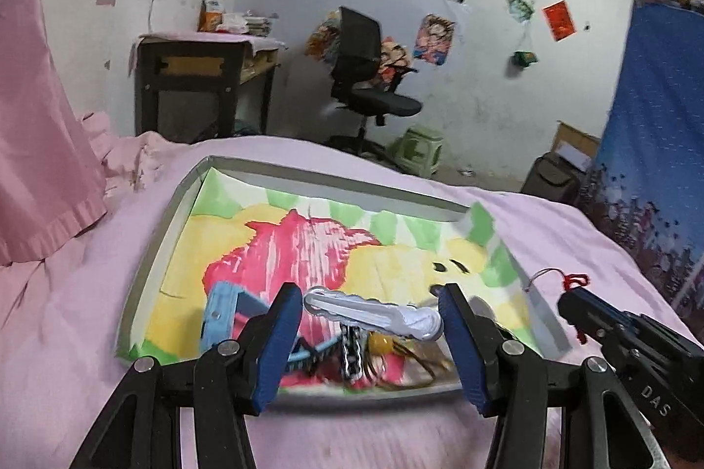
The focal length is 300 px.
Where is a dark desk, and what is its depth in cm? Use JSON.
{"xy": [199, 82], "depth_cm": 77.0}
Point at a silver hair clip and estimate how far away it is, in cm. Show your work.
Location: (375, 313)
Endpoints: (371, 331), (375, 299)
Size in pixels = sqrt((375 - 371)**2 + (331 - 299)**2) = 32 px
Physical size ~ 1.2 cm
Depth = focal length * physical size / size in pixels = 300 * 1.2 / 32 = 11.2 cm
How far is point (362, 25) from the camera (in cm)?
159.5
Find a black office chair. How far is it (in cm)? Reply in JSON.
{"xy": [365, 77], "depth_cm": 181.2}
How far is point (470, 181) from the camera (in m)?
2.357
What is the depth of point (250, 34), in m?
1.276
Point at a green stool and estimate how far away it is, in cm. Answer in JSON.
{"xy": [419, 151], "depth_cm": 203.8}
